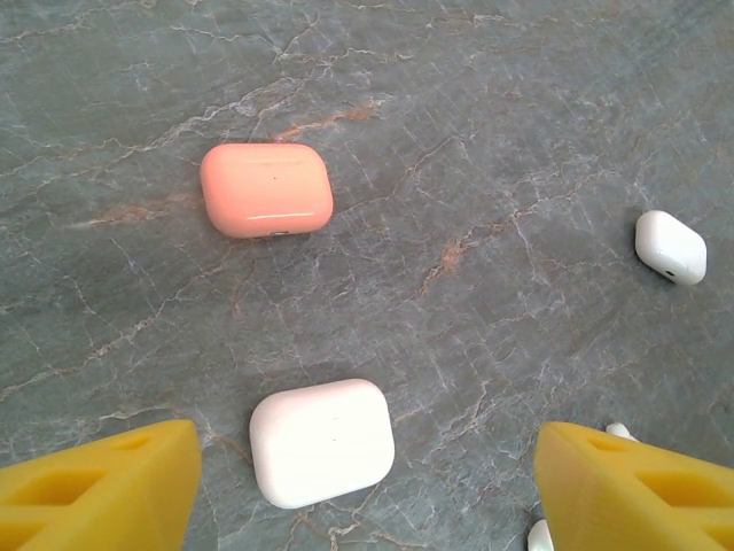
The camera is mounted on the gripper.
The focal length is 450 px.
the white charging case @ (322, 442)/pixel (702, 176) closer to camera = The white charging case @ (322, 442)
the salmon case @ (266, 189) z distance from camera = 20.3 cm
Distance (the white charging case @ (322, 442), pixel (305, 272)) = 8.0 cm
